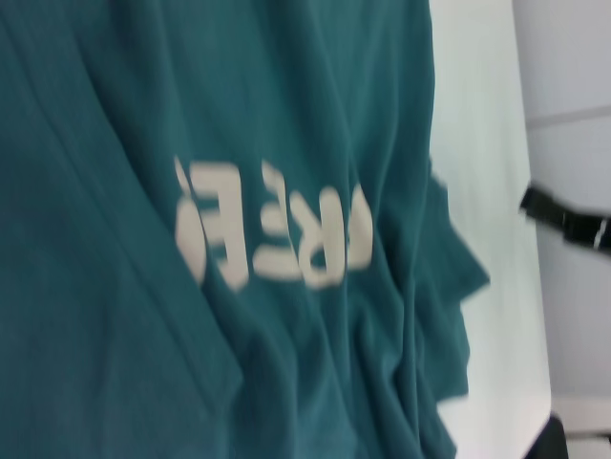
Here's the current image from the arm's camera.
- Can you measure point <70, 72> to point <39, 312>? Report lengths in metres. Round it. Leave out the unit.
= 0.08
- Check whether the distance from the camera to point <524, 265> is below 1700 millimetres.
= Yes.
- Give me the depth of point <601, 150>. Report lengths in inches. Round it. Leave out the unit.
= 30
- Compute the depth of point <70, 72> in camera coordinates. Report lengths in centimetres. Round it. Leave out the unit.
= 19
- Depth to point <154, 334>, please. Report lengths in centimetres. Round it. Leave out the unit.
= 20
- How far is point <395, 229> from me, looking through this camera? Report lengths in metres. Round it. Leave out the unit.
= 0.35
